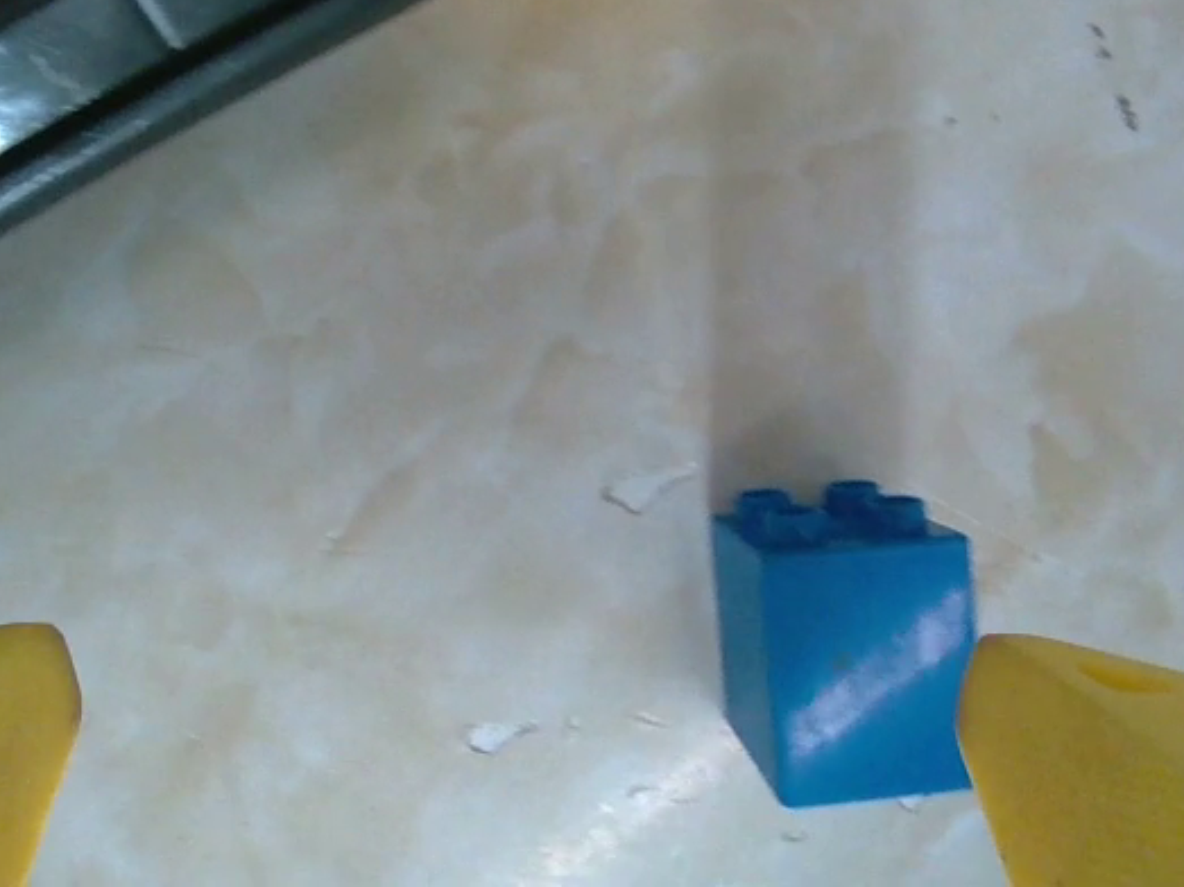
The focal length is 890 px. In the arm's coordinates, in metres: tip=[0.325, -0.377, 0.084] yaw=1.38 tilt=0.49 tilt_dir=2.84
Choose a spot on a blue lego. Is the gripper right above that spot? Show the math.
Blue lego: at (843, 641)
Where the gripper would land: (493, 553)
Error right in the image ≈ 0.050 m
Error up in the image ≈ -0.008 m
Image right, in the arm's axes = (cos(yaw), sin(yaw)) = (cos(1.38), sin(1.38)) = (0.190, 0.982)
Image up, in the arm's axes = (-sin(yaw), cos(yaw)) = (-0.982, 0.190)
Move = error right · image right + error up · image up = 0.050 · (0.190, 0.982) + (-0.008) · (-0.982, 0.190) = (0.017, 0.048) m
Goal = tip + move = (0.325, -0.377) + (0.017, 0.048) = (0.342, -0.329) m
Length of the move = √(0.017² + 0.048²) = 0.051 m
Lined up (within 0.02 m)? 0.051 ≥ 0.02, so no
